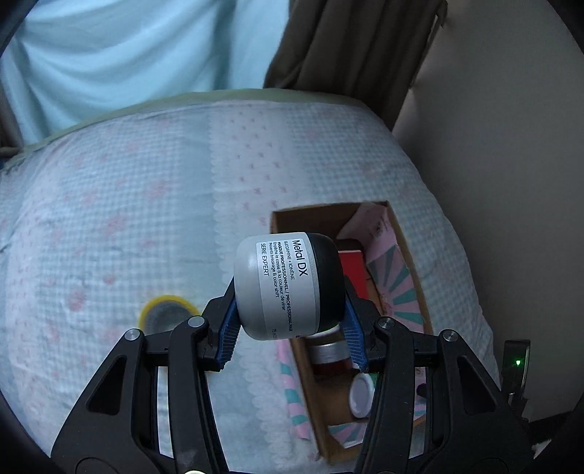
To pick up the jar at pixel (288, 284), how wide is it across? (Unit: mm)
Roughly 47 millimeters
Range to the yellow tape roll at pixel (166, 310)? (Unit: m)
Roughly 0.267 meters
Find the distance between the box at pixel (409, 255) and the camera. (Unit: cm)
Roughly 26.5 centimeters
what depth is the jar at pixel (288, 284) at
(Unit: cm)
Roughly 8.7 centimeters
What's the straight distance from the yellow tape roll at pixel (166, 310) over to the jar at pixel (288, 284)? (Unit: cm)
Roughly 27.2 centimeters
